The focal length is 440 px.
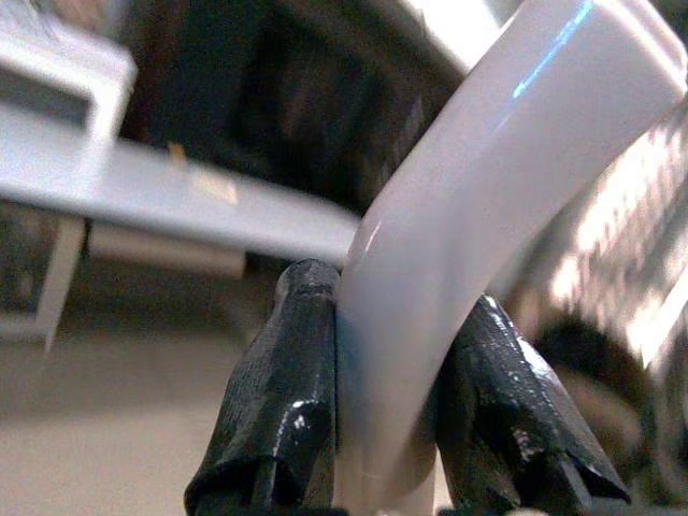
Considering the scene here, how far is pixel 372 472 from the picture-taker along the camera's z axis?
71 millimetres

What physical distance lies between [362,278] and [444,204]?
17 mm

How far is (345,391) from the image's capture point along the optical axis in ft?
0.227

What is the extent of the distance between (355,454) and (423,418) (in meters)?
0.012

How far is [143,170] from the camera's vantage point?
0.896 metres

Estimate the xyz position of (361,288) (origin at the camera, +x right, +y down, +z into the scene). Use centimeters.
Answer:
(0.3, 0.5, 6.7)

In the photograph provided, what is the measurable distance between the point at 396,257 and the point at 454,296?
10mm

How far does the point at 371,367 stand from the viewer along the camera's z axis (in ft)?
0.221

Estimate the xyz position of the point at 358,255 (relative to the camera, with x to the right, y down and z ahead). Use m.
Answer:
(0.003, 0.000, 0.069)

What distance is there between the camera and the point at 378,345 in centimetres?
6.6

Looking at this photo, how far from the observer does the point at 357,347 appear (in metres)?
0.067

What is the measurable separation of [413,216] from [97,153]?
97.7 cm

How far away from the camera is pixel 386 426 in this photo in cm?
6.9

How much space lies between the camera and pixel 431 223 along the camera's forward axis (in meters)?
0.063

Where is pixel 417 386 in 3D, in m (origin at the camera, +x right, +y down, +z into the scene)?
(0.012, 0.021, 0.067)

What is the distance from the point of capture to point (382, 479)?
0.072 metres

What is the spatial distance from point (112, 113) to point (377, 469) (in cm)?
122.6

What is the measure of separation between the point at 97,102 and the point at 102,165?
332 millimetres
